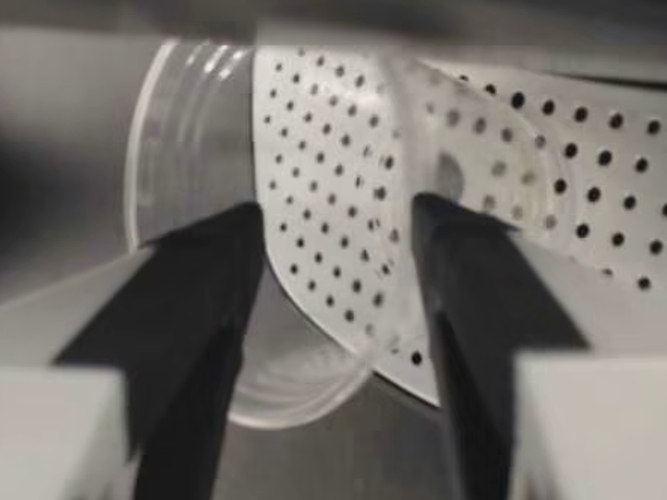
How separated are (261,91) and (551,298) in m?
0.228

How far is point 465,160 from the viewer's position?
9.63 inches

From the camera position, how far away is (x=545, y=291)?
82 millimetres

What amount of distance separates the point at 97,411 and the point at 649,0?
0.056 meters

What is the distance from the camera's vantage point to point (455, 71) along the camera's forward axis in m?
0.246

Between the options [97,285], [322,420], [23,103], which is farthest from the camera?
[23,103]

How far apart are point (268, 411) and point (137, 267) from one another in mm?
110

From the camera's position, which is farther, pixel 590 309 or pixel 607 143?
pixel 607 143

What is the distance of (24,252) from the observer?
0.482 meters

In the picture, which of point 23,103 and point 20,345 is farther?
point 23,103

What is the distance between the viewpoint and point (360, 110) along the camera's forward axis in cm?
26.9

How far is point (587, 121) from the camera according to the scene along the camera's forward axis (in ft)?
0.721

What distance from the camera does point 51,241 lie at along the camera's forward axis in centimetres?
46.1

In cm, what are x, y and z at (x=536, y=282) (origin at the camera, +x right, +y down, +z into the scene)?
(1.8, 0.3, 8.5)

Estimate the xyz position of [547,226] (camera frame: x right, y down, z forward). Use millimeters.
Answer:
(50, -6, 228)

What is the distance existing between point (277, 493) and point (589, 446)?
0.295 meters

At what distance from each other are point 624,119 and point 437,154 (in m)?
0.053

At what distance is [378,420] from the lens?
0.308 meters

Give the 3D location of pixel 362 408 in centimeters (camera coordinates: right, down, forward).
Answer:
(0.9, 5.2, 31.3)

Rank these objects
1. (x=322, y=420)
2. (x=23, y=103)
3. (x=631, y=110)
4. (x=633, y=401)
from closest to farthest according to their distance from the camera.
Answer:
(x=633, y=401)
(x=631, y=110)
(x=322, y=420)
(x=23, y=103)

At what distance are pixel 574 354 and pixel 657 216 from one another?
15.0 centimetres

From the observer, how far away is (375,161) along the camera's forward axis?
26.6cm
